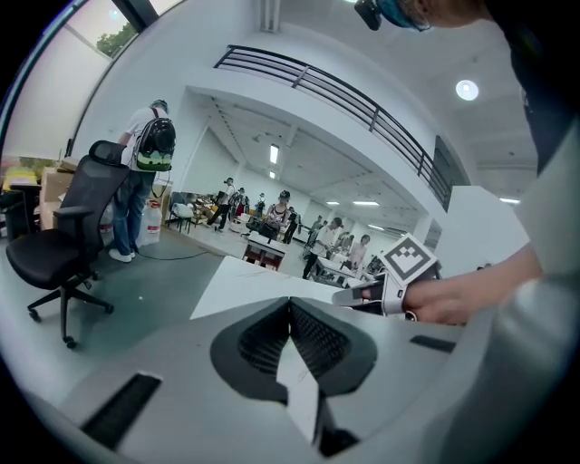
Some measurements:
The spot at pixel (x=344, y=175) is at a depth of 11.5 ft.
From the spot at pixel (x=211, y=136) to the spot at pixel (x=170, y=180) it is 6.0 ft.
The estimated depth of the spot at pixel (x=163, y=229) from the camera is 6.9 ft.
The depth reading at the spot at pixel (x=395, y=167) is 6.5 ft.
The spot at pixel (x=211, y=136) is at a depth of 10.1 ft.
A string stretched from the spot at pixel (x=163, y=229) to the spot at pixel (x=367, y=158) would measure 12.8 ft.
